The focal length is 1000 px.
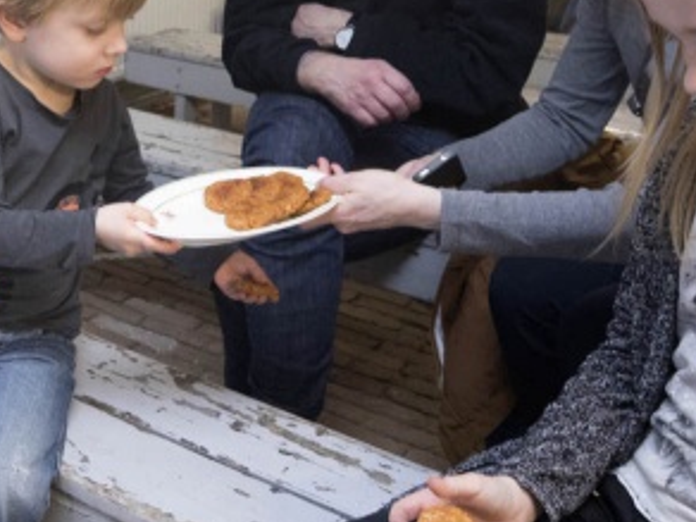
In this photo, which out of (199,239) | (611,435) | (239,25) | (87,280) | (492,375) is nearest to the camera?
(611,435)

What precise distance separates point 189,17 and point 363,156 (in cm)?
272

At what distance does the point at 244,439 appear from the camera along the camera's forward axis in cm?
164

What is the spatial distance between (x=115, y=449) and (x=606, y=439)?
76 centimetres

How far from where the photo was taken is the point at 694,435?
117 centimetres

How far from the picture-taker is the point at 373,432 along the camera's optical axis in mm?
2560

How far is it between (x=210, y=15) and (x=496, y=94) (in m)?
3.00

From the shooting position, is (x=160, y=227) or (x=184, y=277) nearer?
(x=160, y=227)

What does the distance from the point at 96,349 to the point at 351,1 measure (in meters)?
1.00

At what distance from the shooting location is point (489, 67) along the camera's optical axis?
7.14 ft

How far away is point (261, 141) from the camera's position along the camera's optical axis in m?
2.17

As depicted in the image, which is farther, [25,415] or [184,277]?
[184,277]

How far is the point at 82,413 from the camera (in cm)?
168

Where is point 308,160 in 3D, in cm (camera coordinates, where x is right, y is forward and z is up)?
(-9, 213, 22)

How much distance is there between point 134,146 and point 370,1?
0.72 m

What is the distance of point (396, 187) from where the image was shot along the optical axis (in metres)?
1.71

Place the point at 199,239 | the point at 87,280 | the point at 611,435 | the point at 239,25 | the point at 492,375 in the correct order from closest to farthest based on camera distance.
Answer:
the point at 611,435, the point at 199,239, the point at 492,375, the point at 239,25, the point at 87,280

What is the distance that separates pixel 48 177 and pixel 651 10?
1.02 meters

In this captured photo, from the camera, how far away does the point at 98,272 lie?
3.24 meters

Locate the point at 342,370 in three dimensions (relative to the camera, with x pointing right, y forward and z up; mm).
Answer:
(-23, 2844, -297)

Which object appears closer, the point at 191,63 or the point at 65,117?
the point at 65,117

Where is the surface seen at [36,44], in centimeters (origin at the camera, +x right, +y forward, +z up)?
(-50, 152, 34)

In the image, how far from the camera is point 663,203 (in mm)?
1232
